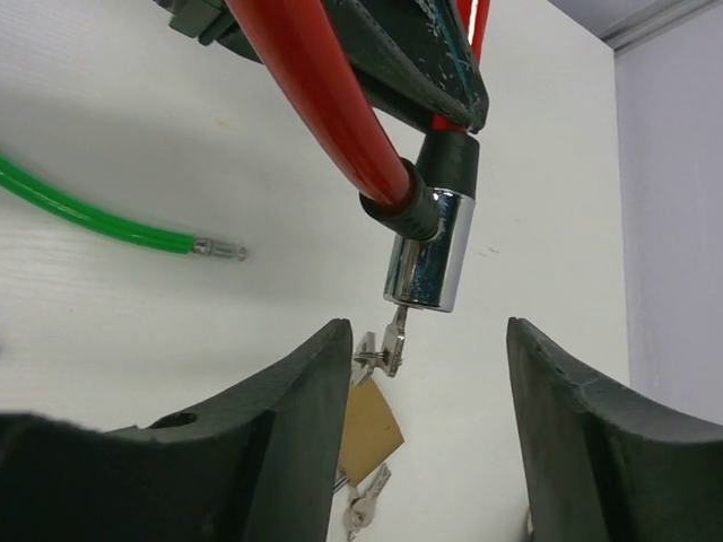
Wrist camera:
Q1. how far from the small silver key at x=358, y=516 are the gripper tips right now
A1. 25.6 cm.

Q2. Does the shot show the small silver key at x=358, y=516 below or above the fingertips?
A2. Below.

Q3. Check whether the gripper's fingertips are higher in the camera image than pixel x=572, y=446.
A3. Yes.

